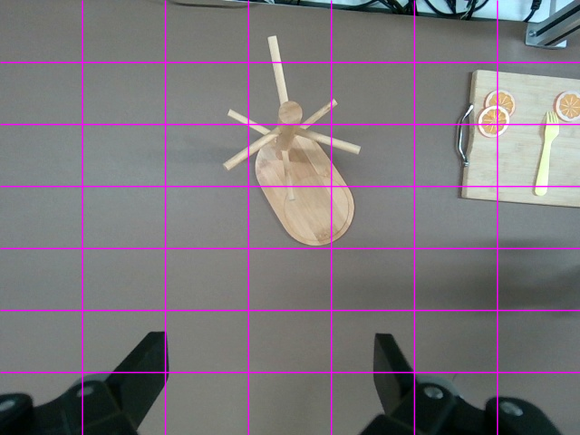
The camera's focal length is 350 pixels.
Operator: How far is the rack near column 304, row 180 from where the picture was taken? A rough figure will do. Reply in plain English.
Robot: Close to 64 centimeters.
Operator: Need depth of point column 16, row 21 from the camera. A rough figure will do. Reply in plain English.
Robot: It's roughly 60 centimeters from the lens.
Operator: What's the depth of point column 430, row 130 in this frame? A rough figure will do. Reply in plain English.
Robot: Close to 66 centimeters.
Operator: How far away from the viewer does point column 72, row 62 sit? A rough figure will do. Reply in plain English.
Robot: About 61 centimeters from the camera.
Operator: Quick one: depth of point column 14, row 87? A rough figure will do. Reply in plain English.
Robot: I'd estimate 61 centimeters.
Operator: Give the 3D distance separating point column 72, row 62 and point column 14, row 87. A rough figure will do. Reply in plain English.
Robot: The distance is about 11 centimeters.
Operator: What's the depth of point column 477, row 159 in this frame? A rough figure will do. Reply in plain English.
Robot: Roughly 65 centimeters.
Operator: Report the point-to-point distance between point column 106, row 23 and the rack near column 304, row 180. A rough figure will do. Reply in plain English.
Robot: Approximately 44 centimeters.
